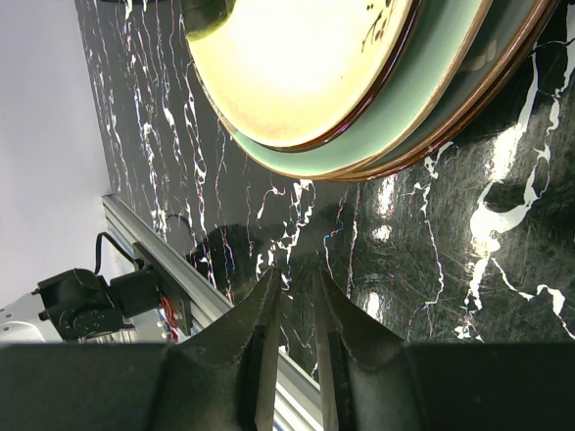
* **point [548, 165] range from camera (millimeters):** 137
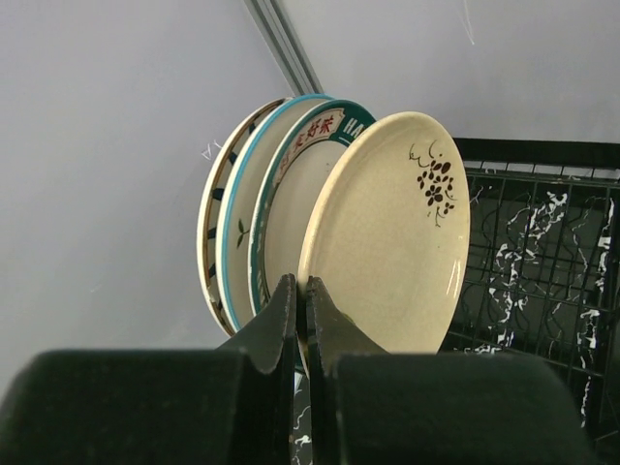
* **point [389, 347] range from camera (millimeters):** 204
